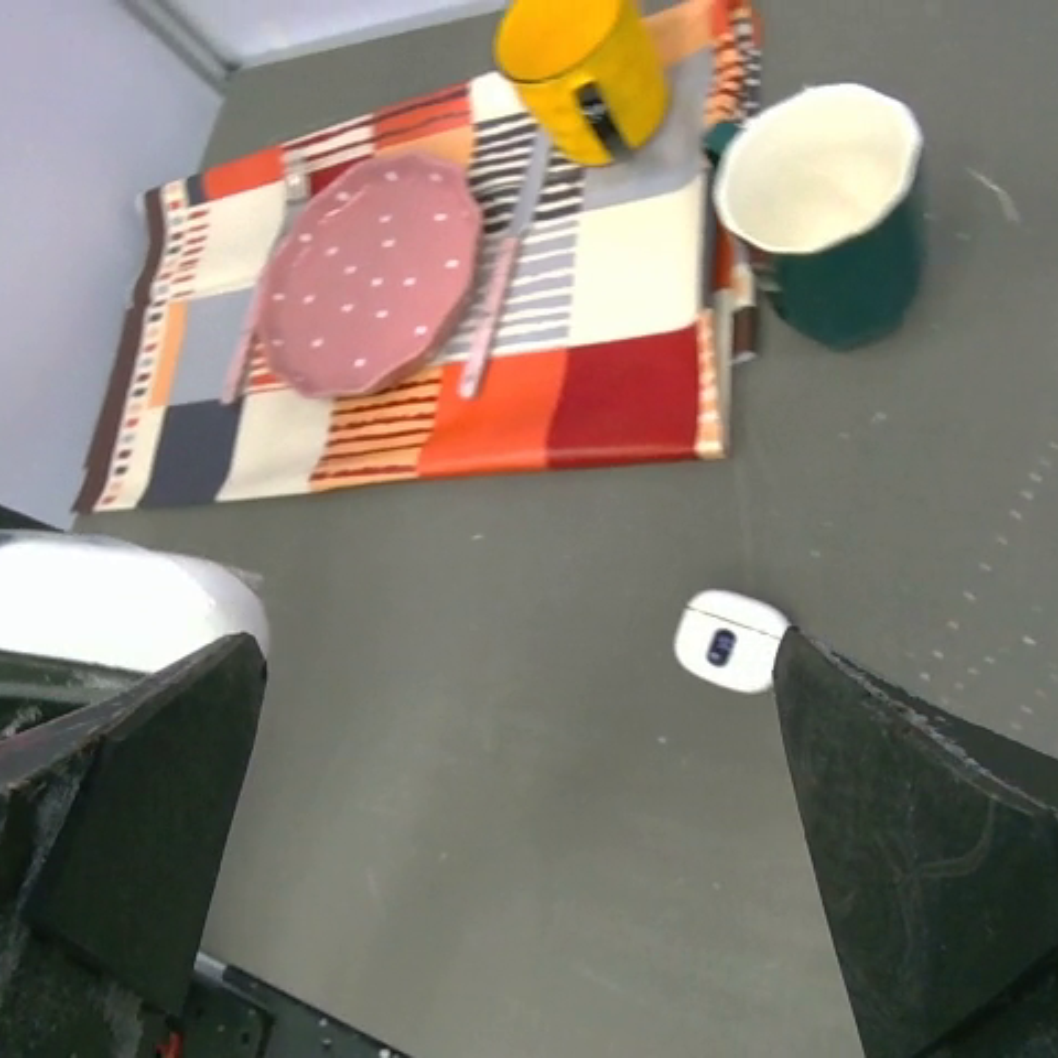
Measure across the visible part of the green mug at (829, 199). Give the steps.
True size ≈ 12.2 cm
Edges: (790, 100), (884, 336)
Size in pixels = sqrt((884 - 790)^2 + (336 - 100)^2) = 254 px
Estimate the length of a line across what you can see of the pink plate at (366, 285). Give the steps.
True size ≈ 19.4 cm
Edges: (296, 388), (451, 163)
Size in pixels = sqrt((451 - 296)^2 + (388 - 163)^2) = 273 px
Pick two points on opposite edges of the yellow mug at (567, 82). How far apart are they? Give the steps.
True size ≈ 9.5 cm
Edges: (512, 82), (664, 82)
Size in pixels = 664 - 512 = 152 px
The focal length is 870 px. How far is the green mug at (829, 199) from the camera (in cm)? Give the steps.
Depth = focal length * true size / size in pixels = 870 * 12.2 / 254 = 41.8 cm
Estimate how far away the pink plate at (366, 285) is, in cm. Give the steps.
Depth = focal length * true size / size in pixels = 870 * 19.4 / 273 = 61.8 cm
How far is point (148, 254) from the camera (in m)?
0.787
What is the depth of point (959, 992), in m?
0.087
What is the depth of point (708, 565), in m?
0.457
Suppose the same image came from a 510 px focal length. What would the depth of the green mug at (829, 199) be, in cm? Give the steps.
Depth = focal length * true size / size in pixels = 510 * 12.2 / 254 = 24.5 cm
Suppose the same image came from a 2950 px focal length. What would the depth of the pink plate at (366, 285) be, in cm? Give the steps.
Depth = focal length * true size / size in pixels = 2950 * 19.4 / 273 = 209.6 cm
